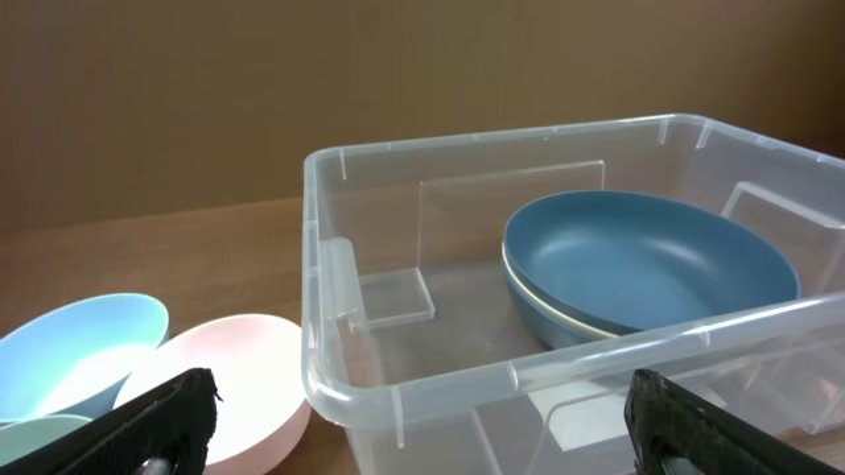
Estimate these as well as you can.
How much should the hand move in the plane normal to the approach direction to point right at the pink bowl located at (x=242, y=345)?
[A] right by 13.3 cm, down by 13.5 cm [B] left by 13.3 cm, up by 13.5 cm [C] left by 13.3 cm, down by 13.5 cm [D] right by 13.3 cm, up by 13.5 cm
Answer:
C
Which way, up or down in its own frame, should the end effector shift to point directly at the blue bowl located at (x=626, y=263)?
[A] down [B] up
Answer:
A
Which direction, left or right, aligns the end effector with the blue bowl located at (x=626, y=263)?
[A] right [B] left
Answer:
A
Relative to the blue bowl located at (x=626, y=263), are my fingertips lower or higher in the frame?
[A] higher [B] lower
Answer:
B
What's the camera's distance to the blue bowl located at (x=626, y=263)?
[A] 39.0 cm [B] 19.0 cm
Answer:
A
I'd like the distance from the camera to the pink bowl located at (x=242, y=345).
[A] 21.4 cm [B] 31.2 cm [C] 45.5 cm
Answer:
B
